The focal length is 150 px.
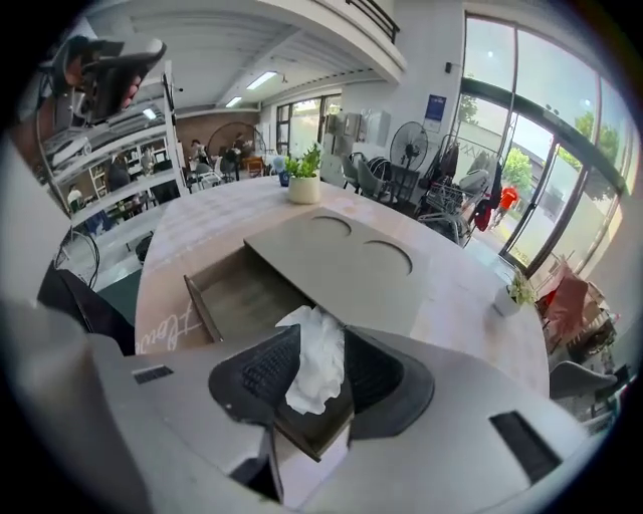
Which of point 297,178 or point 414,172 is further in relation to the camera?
point 414,172

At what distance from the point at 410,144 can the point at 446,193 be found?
0.901 m

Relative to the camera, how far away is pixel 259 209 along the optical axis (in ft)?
1.361

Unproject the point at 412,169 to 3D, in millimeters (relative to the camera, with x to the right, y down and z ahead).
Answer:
(1682, -1562, 2346)

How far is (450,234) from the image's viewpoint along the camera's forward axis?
2194 mm

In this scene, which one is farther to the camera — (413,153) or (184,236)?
(413,153)

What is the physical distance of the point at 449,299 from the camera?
8.15 inches

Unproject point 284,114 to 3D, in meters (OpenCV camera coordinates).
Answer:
(-1.310, -5.023, 4.282)

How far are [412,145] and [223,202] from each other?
99.93 inches

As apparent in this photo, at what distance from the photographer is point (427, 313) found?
187 mm

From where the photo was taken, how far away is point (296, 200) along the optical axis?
0.455 m

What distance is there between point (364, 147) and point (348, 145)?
1.090ft

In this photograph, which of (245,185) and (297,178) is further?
(245,185)

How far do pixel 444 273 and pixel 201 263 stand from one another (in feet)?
1.529

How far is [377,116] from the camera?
213.3cm

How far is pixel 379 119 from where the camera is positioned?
214.1cm

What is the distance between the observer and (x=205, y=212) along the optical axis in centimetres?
38.7
